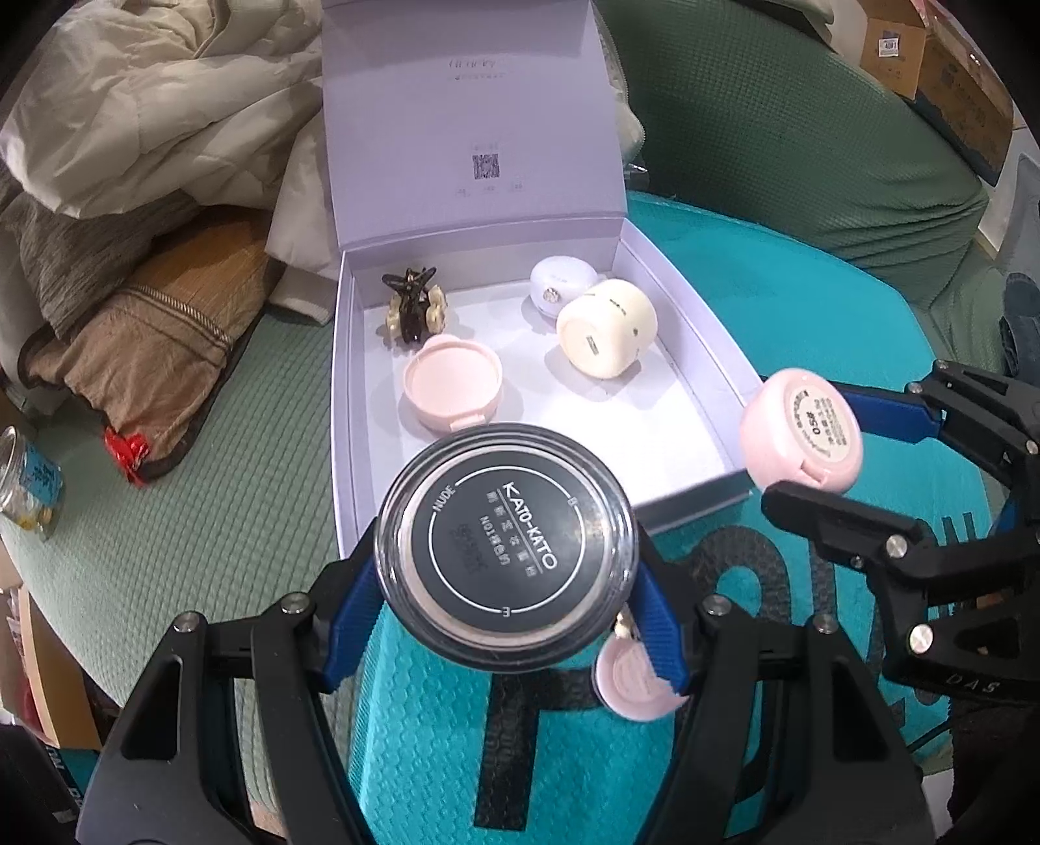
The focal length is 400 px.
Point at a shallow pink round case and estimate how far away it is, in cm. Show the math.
Position in the image: (451, 389)
Edges: (404, 396), (501, 365)
Size in pixels = sqrt((501 - 404)^2 + (396 - 365)^2) = 102 px
Real size: about 5.8 cm
Distance = focal length * real size / size in pixels = 400 * 5.8 / 102 = 22.7 cm
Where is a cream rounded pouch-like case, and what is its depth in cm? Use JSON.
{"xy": [608, 328], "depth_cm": 21.5}
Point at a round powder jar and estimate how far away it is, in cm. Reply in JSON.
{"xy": [506, 550], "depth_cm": 9.0}
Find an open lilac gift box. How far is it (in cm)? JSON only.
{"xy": [688, 338], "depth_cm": 24.4}
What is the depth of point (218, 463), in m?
0.220
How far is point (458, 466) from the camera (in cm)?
10.0
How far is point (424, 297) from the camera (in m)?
0.264
